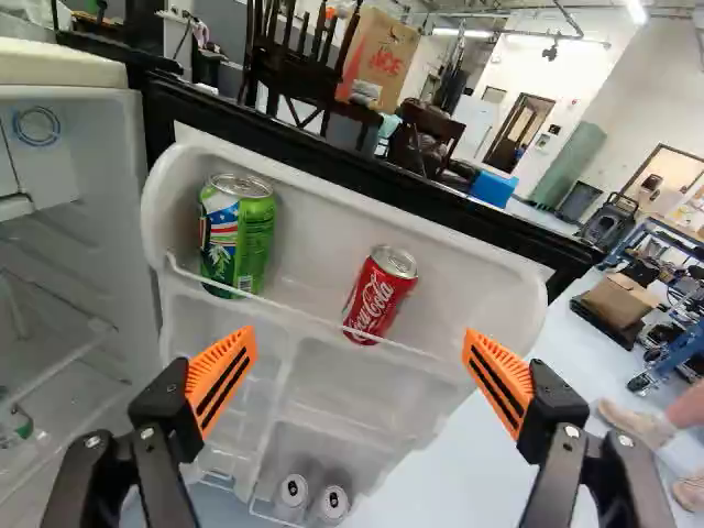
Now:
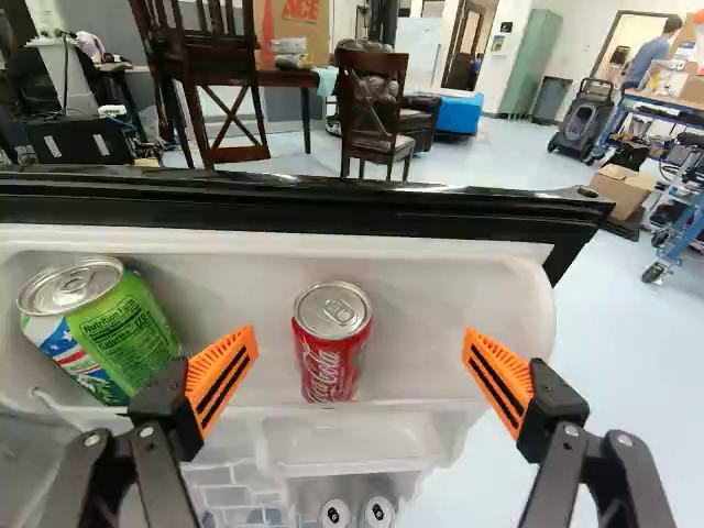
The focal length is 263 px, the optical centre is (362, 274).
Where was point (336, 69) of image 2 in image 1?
[398, 119]
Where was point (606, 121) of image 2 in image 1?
[625, 235]
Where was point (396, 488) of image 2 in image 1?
[355, 485]
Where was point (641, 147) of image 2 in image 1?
[653, 268]
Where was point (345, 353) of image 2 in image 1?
[396, 294]
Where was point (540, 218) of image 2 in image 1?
[550, 247]
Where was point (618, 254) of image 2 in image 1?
[611, 356]
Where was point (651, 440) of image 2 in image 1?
out of view
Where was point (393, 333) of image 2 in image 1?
[418, 309]
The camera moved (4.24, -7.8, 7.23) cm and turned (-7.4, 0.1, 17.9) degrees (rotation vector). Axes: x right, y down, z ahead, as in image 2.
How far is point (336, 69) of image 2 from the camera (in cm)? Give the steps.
In image 1: (398, 119)
Lens distortion: small
Corrected for the turn = (398, 119) rotated by (7.4, -0.1, -17.9) degrees = (341, 66)
Parallax in x = 341 - 336 = 5 px, too small to triangulate
Depth ≈ 190.6 cm
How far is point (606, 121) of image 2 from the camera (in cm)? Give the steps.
In image 1: (625, 235)
Lens distortion: small
Corrected for the turn = (625, 235) rotated by (7.4, -0.1, -17.9) degrees = (606, 116)
Parallax in y = 116 - 121 = -5 px, too small to triangulate
Depth ≈ 321.0 cm
